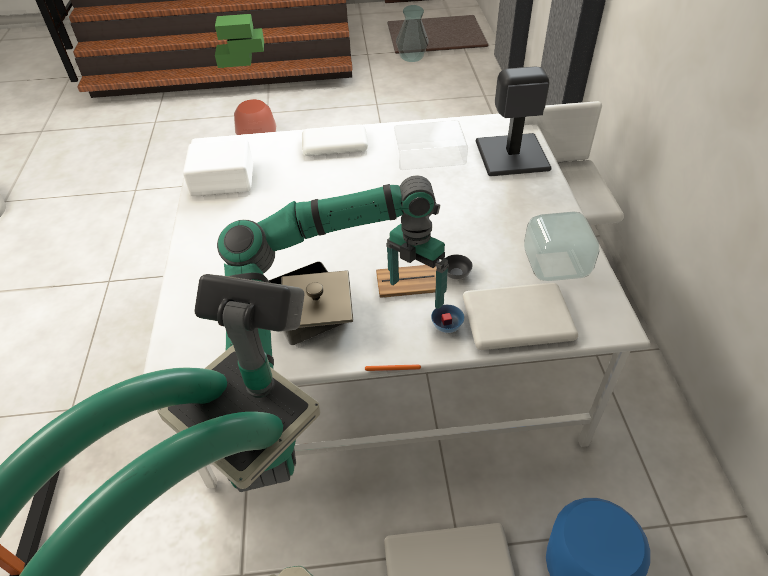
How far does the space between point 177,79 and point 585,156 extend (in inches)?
117.87

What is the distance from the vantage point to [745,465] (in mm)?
2267

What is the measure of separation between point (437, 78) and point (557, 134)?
1989 millimetres

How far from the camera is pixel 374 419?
2619 mm

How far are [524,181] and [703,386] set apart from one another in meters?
1.125

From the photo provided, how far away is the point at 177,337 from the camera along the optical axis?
6.679ft

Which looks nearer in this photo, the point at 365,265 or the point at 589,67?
the point at 365,265

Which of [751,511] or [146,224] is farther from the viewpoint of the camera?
[146,224]

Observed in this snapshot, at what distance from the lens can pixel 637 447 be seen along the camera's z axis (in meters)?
2.493

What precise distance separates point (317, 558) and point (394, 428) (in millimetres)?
608

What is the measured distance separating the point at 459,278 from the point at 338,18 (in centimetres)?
316.4

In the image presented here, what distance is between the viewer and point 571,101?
11.242 ft

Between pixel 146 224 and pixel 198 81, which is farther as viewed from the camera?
pixel 198 81

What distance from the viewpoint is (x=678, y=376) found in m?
2.685

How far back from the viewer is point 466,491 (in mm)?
2385

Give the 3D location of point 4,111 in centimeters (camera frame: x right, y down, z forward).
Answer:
(-283.0, -131.6, 450.6)

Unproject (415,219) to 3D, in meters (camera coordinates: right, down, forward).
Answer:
(0.069, -0.149, 1.314)

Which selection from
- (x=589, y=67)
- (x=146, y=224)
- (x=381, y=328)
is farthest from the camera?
(x=146, y=224)

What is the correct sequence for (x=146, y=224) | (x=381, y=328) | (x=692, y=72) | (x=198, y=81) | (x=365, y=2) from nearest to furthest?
1. (x=381, y=328)
2. (x=692, y=72)
3. (x=146, y=224)
4. (x=198, y=81)
5. (x=365, y=2)

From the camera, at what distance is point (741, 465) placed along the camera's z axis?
2.291m

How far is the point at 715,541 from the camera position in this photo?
222.6cm

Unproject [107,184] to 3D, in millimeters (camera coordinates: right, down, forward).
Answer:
(-1759, -658, 3844)

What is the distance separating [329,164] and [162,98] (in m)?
2.521
